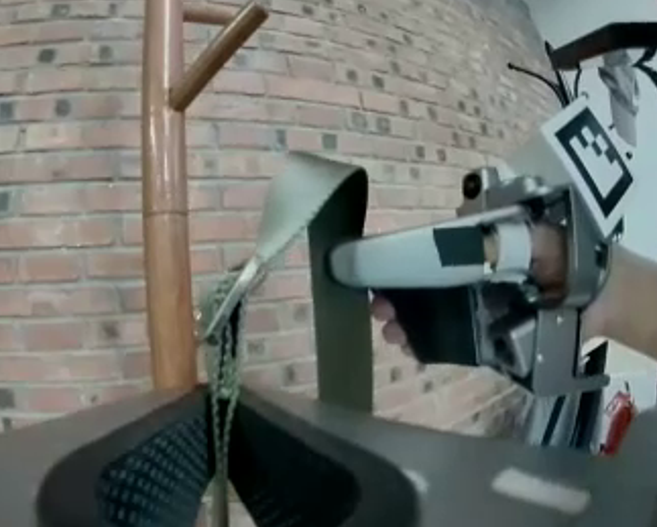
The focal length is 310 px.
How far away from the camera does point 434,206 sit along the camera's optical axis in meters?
0.803

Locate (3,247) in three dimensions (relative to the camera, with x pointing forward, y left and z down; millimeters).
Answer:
(311, 515, -18)

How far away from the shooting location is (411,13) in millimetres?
832

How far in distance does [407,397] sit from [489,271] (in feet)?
2.310

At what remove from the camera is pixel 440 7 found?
0.927 meters

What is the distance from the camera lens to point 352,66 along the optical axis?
0.683 metres

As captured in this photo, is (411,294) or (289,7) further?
(289,7)

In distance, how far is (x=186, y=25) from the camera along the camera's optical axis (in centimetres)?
46.9

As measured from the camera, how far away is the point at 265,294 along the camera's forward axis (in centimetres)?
56.1

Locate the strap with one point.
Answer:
(222,332)

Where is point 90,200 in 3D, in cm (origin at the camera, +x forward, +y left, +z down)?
(39.2, 38.4, -10.4)

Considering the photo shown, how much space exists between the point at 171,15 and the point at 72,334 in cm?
49.0

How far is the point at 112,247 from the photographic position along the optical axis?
0.416 metres

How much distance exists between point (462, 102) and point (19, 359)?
128.4 centimetres

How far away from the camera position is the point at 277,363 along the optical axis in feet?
1.896

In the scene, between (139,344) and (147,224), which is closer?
(147,224)

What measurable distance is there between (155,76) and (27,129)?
1.385 feet

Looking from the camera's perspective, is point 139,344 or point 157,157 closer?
point 157,157
